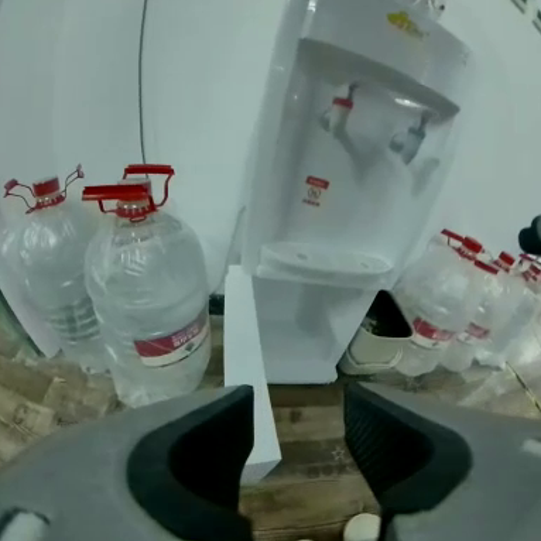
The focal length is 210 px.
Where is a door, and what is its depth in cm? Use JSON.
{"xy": [246, 363], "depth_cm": 22.1}
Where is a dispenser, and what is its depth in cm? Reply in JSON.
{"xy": [360, 139], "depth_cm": 27.0}
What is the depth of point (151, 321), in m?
0.344
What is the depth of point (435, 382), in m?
0.720
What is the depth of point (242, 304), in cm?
29.6
